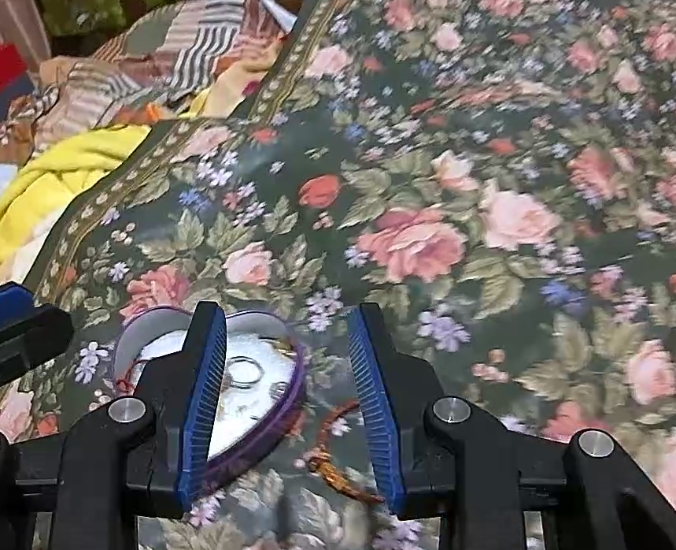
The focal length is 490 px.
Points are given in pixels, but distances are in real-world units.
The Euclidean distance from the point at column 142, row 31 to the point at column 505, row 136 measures 96.7 cm.
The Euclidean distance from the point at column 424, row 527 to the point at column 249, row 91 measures 55.7 cm.
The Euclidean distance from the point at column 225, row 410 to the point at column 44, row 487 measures 16.9 cm.
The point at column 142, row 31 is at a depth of 99.0 cm.
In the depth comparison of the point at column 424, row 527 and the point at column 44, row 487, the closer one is the point at column 44, row 487.
